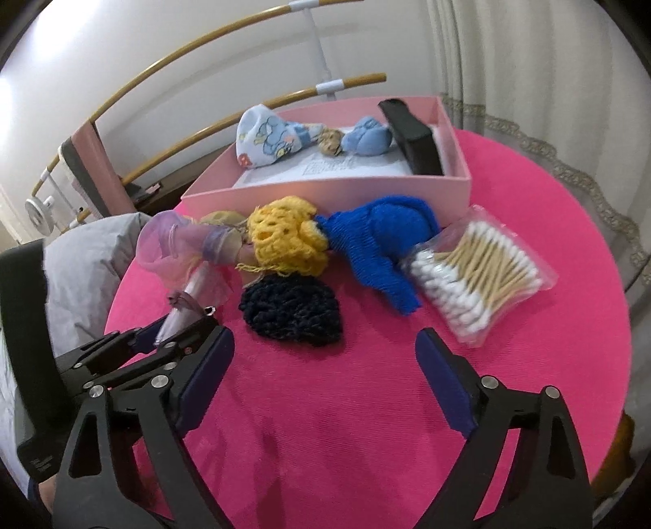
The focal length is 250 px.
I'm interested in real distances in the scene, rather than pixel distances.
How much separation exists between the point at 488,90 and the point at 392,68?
2.176ft

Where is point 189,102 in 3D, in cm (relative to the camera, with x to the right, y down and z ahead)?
(-78.9, -94.4, 111.8)

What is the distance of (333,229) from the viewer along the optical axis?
0.16 metres

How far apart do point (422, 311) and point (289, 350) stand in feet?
0.29

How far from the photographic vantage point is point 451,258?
0.14m

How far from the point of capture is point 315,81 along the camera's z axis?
3.913ft

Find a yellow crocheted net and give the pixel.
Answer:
[289, 240]

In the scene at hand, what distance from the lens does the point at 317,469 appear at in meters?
0.10

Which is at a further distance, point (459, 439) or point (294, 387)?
point (294, 387)

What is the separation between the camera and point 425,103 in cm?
29.1

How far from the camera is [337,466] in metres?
0.10

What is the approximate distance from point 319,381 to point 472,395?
0.312 ft

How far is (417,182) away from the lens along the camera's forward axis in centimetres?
16.1

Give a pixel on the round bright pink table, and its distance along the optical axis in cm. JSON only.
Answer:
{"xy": [366, 427], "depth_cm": 11.3}

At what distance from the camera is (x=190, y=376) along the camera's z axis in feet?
0.23

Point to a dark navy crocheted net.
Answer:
(291, 313)

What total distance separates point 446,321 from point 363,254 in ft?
0.21

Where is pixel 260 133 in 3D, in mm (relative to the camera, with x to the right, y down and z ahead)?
(-81, -167, 289)

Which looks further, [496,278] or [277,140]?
[277,140]

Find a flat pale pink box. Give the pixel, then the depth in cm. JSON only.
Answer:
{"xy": [326, 191], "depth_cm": 19.1}

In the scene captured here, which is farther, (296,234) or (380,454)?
(296,234)
